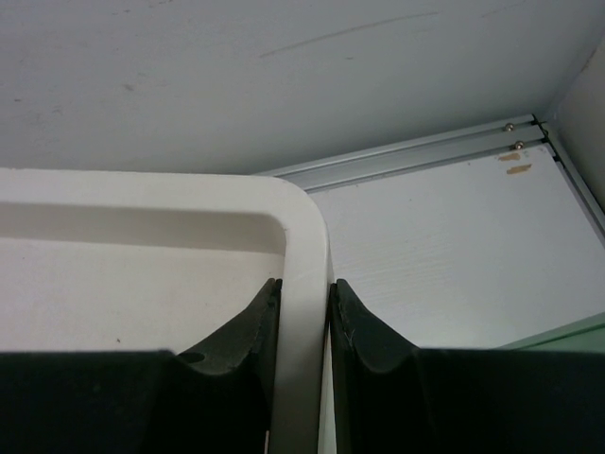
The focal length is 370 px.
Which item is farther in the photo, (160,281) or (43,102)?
(43,102)

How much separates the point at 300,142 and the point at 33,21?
0.911ft

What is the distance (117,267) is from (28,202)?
0.139ft

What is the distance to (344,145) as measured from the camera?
0.486m

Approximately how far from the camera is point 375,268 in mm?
404

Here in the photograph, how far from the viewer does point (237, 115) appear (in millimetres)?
413

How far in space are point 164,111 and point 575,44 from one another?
0.467 meters

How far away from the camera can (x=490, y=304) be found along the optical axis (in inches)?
14.86

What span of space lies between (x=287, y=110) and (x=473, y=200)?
0.776 feet

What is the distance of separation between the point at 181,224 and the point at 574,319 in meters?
0.393

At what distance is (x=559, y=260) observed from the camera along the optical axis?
0.390 m

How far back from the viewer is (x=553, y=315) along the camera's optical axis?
367 mm

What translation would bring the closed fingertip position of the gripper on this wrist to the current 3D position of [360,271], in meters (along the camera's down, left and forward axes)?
(0.023, -0.060, 0.255)

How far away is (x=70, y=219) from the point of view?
0.152m

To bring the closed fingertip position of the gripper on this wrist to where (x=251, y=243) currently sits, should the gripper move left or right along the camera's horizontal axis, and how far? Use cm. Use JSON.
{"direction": "left", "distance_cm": 2.1}

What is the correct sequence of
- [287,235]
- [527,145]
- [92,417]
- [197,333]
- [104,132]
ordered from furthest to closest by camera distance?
[527,145] > [104,132] > [197,333] > [287,235] > [92,417]

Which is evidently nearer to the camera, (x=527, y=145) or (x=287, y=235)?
(x=287, y=235)

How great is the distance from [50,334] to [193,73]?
0.277m

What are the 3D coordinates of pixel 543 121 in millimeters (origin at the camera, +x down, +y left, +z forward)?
(-147, -321, 501)

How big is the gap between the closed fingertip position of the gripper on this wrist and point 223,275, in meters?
0.037

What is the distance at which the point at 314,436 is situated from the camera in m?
0.108

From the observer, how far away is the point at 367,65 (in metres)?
0.389

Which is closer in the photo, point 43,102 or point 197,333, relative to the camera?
point 197,333

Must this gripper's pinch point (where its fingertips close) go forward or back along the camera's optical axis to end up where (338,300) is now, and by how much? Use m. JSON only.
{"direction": "back", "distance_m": 0.030}

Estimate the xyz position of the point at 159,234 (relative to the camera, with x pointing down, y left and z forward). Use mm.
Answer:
(2, 62, 156)

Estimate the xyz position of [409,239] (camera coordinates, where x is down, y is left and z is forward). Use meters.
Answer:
(0.011, -0.114, 0.414)

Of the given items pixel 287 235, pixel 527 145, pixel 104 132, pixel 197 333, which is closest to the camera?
pixel 287 235
